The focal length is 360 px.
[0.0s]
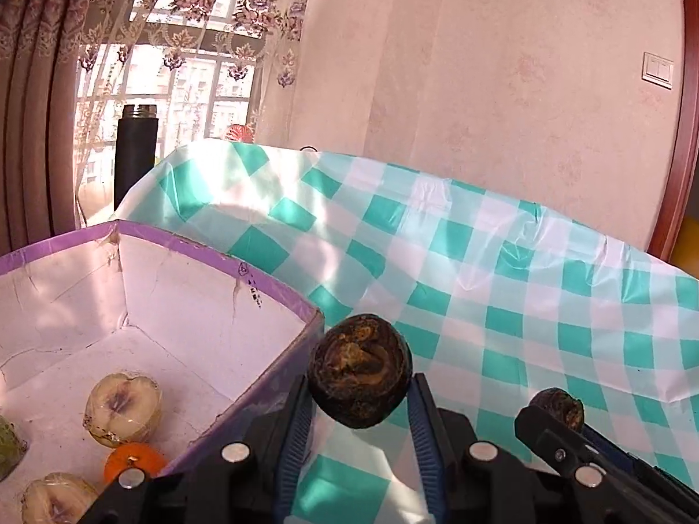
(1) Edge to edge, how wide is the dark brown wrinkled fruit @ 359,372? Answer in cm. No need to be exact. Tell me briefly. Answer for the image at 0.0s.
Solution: That'd be about 3 cm.
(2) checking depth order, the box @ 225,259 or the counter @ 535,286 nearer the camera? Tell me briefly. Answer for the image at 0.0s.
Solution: That's the box.
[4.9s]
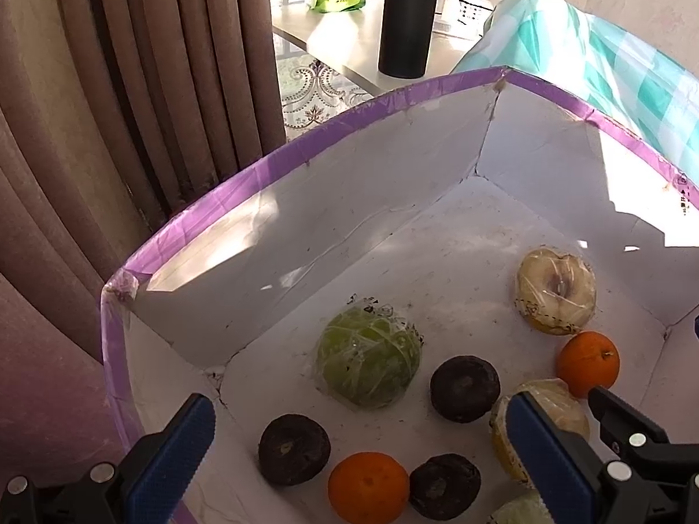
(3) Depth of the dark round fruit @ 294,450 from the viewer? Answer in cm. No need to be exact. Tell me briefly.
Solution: It's roughly 17 cm from the lens.
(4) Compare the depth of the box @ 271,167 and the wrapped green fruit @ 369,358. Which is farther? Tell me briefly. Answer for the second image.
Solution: The wrapped green fruit.
